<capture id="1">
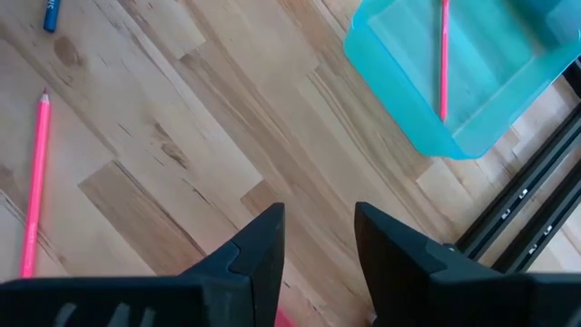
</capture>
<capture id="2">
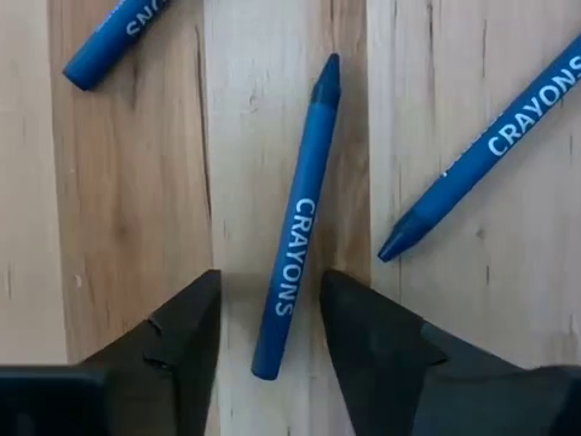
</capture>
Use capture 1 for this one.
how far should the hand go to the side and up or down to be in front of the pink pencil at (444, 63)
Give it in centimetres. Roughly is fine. Right: 17 cm, up: 4 cm
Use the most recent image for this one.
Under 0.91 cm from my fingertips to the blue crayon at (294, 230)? No
